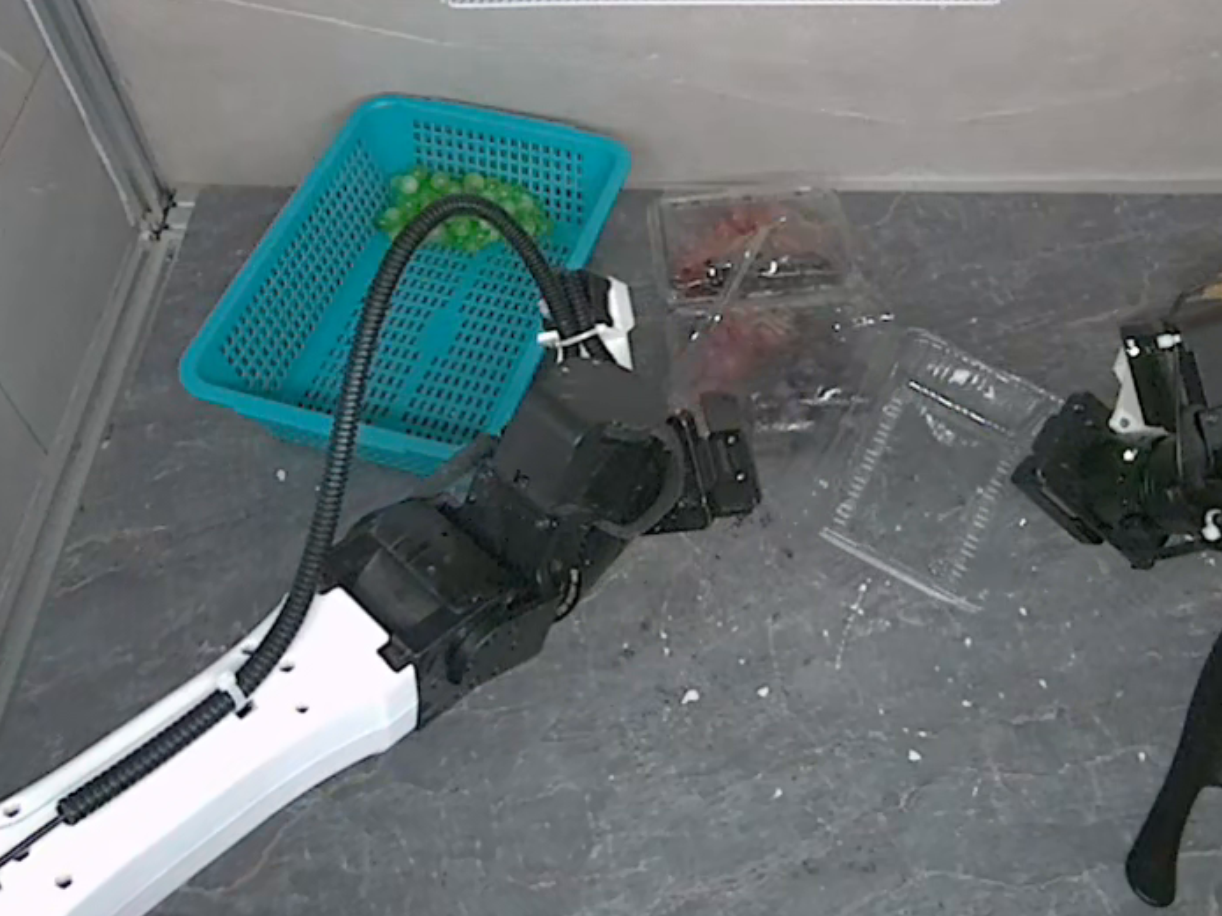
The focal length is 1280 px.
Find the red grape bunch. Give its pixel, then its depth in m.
(763, 255), 1.084 m
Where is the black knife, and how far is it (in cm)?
(1150, 867), 84.0 cm
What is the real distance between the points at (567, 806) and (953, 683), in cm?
28.6
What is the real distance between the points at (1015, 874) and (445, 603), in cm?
50.9
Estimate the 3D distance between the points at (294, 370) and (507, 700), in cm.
35.3
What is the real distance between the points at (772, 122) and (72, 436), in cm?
68.2
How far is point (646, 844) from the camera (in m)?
0.853
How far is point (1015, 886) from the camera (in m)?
0.836
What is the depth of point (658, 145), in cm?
124.9
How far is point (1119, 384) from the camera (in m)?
1.092
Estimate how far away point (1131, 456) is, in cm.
73.2
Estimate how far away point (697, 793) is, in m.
0.876
